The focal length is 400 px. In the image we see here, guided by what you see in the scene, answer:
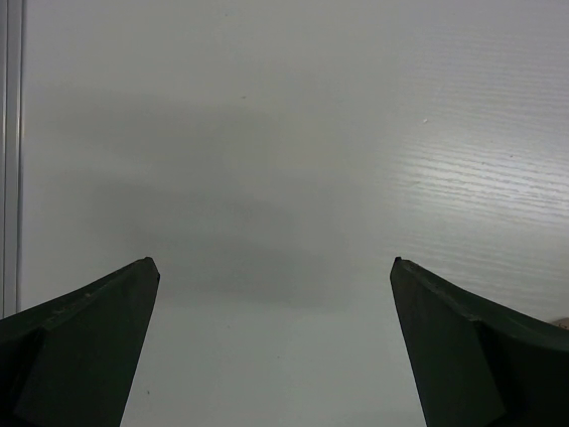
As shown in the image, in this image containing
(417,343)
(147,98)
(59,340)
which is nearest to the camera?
(59,340)

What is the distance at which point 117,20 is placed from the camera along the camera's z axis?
26.5 cm

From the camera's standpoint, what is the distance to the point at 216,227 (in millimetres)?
272

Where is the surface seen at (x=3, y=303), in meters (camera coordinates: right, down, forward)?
(-0.220, 0.071, 0.308)

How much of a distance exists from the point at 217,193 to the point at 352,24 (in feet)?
0.46

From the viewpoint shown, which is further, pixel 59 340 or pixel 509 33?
pixel 509 33

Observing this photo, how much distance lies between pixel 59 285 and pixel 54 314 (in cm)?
23.6

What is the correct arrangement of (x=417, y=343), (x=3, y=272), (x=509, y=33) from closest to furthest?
(x=417, y=343) < (x=509, y=33) < (x=3, y=272)

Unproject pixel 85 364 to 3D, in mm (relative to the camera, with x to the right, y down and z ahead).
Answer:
(-49, 37, 97)

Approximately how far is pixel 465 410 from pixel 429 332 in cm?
2.4

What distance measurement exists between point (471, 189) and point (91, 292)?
8.78 inches

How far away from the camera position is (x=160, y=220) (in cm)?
27.7

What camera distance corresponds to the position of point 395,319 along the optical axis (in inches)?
10.35

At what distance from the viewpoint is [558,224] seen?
241 millimetres

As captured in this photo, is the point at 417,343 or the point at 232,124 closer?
the point at 417,343

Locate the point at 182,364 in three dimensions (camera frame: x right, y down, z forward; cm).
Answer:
(-7.5, 11.1, 28.9)

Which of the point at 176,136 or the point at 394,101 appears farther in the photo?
the point at 176,136

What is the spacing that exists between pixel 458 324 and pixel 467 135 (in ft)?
0.61

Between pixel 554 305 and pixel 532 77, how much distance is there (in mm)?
144

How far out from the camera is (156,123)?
0.27 metres

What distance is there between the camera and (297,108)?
0.26m

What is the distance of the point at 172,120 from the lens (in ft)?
0.88

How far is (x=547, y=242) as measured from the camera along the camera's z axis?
243 millimetres
